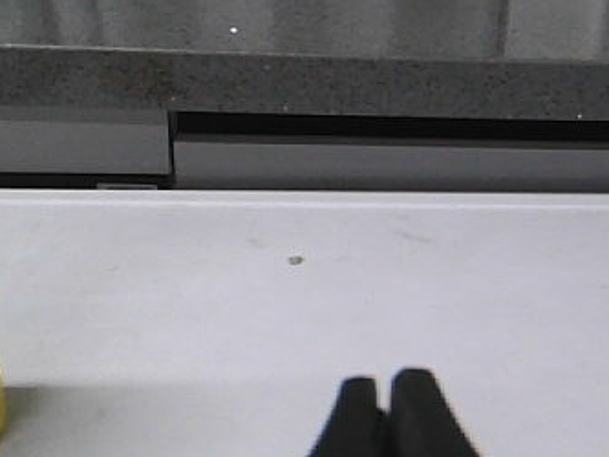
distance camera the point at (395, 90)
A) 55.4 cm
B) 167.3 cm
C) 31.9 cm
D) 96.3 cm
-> A
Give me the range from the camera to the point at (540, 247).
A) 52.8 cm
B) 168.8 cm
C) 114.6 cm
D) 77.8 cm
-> A
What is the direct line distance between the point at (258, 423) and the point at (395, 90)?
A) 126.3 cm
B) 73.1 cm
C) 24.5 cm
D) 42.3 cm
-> C
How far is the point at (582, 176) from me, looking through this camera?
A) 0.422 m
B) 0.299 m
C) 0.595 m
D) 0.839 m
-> C
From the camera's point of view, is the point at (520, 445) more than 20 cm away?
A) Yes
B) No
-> A
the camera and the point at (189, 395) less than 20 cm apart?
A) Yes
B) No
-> B
